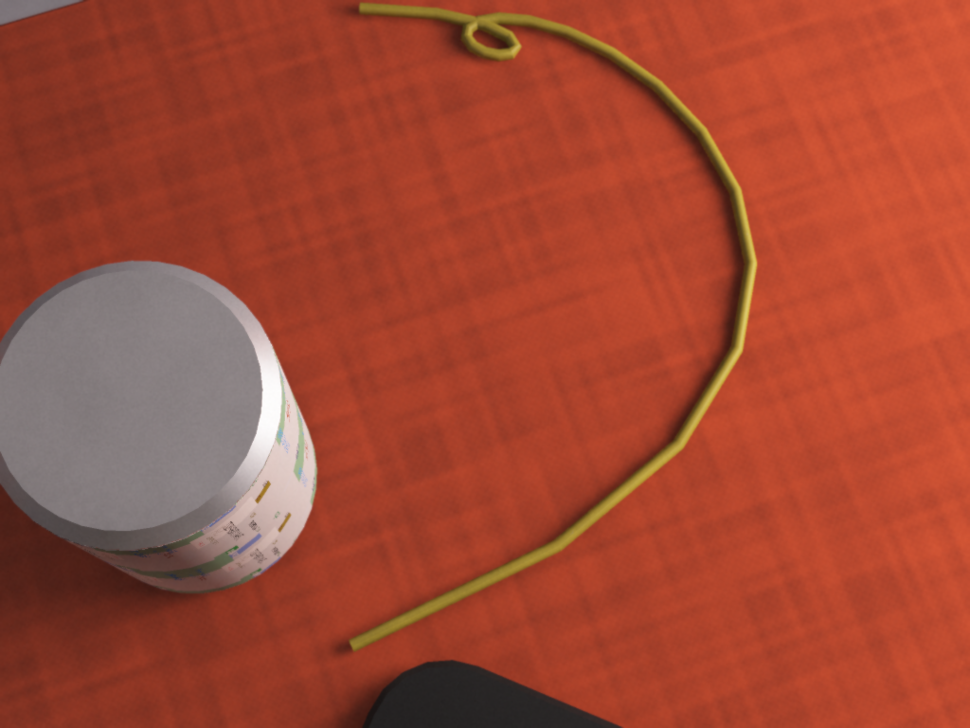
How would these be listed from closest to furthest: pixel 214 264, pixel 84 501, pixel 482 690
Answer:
pixel 84 501 → pixel 482 690 → pixel 214 264

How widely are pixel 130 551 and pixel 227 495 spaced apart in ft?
0.090

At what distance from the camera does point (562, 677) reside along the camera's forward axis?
434 mm

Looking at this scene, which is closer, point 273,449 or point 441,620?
point 273,449

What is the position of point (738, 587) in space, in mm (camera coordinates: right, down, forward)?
(81, 71, 443)

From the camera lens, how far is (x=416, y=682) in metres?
0.422

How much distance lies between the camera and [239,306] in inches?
13.78

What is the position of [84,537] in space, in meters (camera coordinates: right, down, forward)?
(-0.096, 0.042, 0.334)

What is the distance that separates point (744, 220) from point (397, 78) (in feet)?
0.428

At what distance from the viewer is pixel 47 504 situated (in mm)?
333

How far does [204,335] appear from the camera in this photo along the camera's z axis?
345mm

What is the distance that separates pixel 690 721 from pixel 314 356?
16.8 centimetres

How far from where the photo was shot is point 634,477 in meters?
0.447

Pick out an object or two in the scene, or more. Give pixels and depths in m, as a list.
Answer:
- can (154, 427): 0.339 m

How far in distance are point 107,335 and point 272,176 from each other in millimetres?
144

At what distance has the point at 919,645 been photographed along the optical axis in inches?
17.30

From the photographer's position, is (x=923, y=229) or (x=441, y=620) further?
(x=923, y=229)

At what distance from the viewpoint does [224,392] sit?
1.120ft
